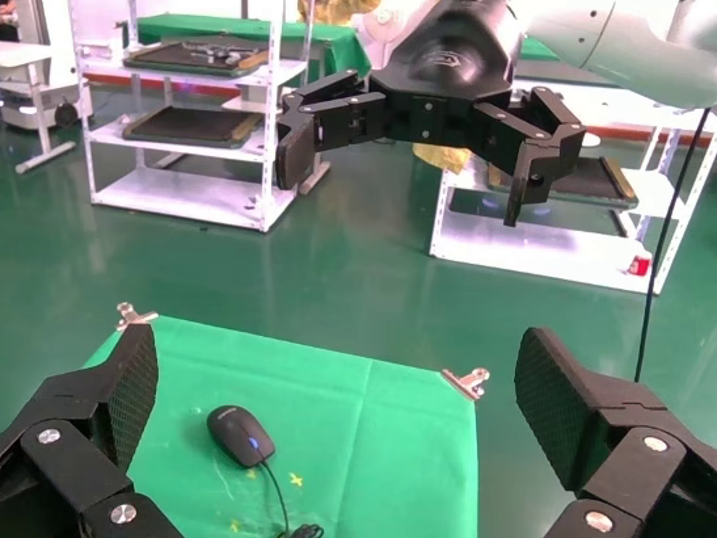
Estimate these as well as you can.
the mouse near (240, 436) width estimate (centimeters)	6
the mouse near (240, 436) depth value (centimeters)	72
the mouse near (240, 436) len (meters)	0.09
